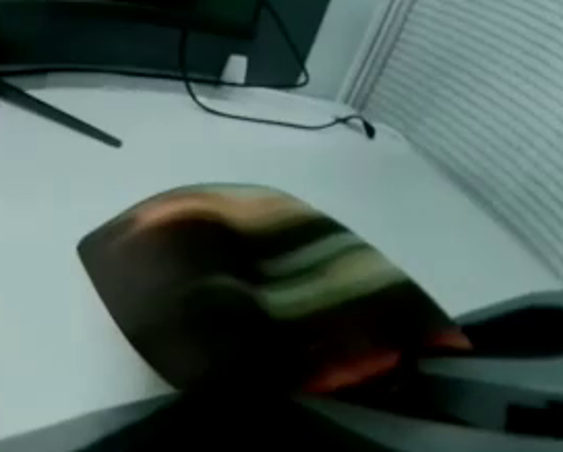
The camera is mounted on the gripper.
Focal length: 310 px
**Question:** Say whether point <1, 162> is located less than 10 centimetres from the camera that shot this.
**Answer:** nope

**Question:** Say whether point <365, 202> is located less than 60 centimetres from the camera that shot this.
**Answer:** yep

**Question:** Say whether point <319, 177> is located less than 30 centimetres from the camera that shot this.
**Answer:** nope

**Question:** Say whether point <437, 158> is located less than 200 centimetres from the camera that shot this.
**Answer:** yep

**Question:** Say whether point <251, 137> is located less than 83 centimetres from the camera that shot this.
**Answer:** yep

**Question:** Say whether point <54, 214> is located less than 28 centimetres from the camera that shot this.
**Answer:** yep

